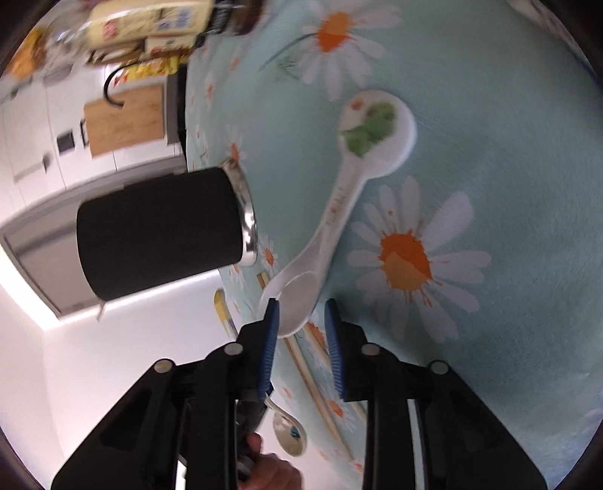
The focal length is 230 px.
1. Checking: how far is the white spoon @ [339, 211] from my camera right now? Answer in cm.
9.4
2. How far is the point at [151, 335] to the white spoon @ [339, 211]? Answer in cm.
165.3
3. dist the point at [148, 156] to the point at [160, 164]? Answer in cm.
8.1
4. Compare the point at [160, 164] with the point at [319, 405]: which one is closer to the camera?
point at [319, 405]
